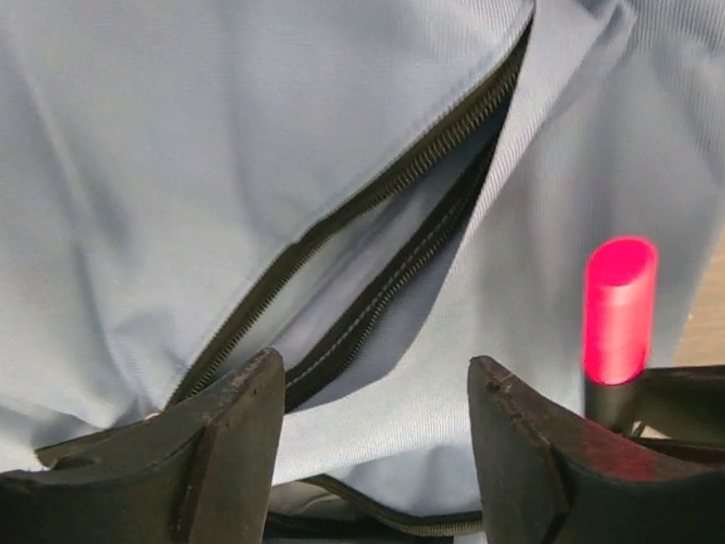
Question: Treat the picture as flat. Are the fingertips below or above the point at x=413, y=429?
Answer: Above.

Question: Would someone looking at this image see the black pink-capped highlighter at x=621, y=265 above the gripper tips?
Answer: Yes.

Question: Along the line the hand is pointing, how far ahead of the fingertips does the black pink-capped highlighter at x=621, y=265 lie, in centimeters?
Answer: 1.3 cm.

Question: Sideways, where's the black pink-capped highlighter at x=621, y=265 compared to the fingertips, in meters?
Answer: Right 0.063 m.

